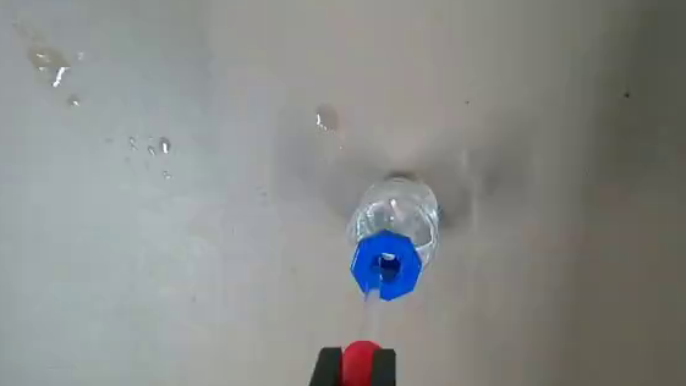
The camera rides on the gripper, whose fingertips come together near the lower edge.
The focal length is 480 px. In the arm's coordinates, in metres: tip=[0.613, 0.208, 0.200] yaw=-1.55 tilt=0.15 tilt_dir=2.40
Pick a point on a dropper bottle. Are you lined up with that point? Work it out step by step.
Dropper bottle: pixel (393, 231)
Where the gripper would land: (388, 270)
Gap right in the image ≈ 0.002 m
Gap up in the image ≈ 0.019 m
Image right, in the arm's axes = (cos(yaw), sin(yaw)) = (cos(-1.55), sin(-1.55)) = (0.021, -1.000)
Image up, in the arm's axes = (-sin(yaw), cos(yaw)) = (1.000, 0.021)
Move = gap right × image right + gap up × image up = 0.002 × (0.021, -1.000) + 0.019 × (1.000, 0.021) = (0.019, -0.002) m
Goal = tip + move = (0.613, 0.208) + (0.019, -0.002) = (0.632, 0.206) m
Length of the move = √(0.019² + (-0.002)²) = 0.019 m
Lined up (within 0.02 m)? 0.019 < 0.02, so yes
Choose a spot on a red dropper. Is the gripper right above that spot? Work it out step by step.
Red dropper: pixel (356, 380)
Where the gripper would land: (388, 270)
Gap right in the image ≈ 0.001 m
Gap up in the image ≈ 0.004 m
Image right, in the arm's axes = (cos(yaw), sin(yaw)) = (cos(-1.55), sin(-1.55)) = (0.021, -1.000)
Image up, in the arm's axes = (-sin(yaw), cos(yaw)) = (1.000, 0.021)
Move = gap right × image right + gap up × image up = 0.001 × (0.021, -1.000) + 0.004 × (1.000, 0.021) = (0.004, -0.001) m
Goal = tip + move = (0.613, 0.208) + (0.004, -0.001) = (0.617, 0.207) m
Length of the move = √(0.004² + (-0.001)²) = 0.004 m
Lined up (within 0.02 m)? 0.004 < 0.02, so yes
